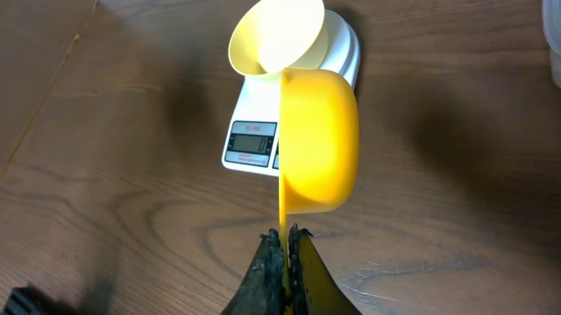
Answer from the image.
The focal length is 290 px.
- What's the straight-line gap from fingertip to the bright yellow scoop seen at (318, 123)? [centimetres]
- 5 cm
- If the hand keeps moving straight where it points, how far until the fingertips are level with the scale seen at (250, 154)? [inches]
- 10 in
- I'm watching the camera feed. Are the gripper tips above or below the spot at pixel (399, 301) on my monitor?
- Above
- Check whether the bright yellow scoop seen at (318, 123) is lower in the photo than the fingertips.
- No
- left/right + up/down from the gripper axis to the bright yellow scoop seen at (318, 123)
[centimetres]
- Right 1 cm, then up 4 cm
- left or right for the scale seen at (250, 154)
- Left
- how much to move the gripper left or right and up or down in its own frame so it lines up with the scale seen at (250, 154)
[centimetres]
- Left 3 cm, then down 7 cm
